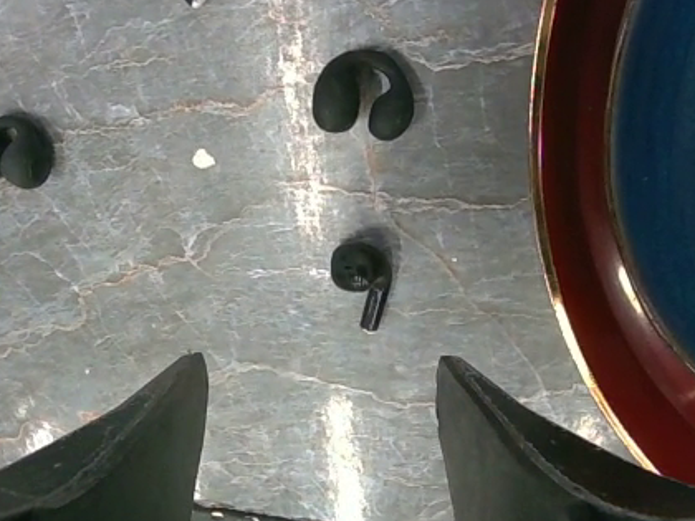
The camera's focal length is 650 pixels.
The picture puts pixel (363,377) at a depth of 8.6 inches.
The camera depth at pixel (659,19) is 5.0 inches.
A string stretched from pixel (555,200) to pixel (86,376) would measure 7.6 inches.
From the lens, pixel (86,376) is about 10.0 inches away.
